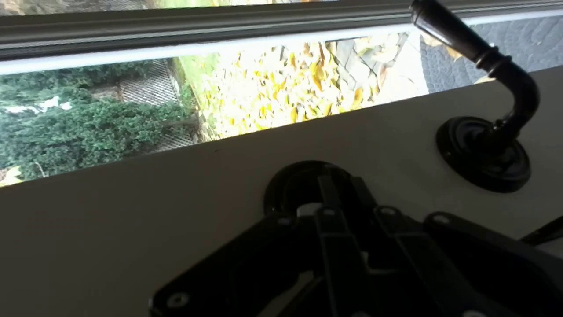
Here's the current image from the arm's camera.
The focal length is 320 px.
the surface at (160, 41) observed depth	28.7 centimetres
depth offset the surface at (319, 203) relative to the surface at (469, 289)	10.3 centimetres
camera range to the surface at (73, 240)	15.9 centimetres
the surface at (327, 152) camera distance	22.1 centimetres
the surface at (458, 119) vs the surface at (23, 290) nearer camera	the surface at (23, 290)
real distance the surface at (160, 41) to the surface at (319, 203)	21.3 centimetres
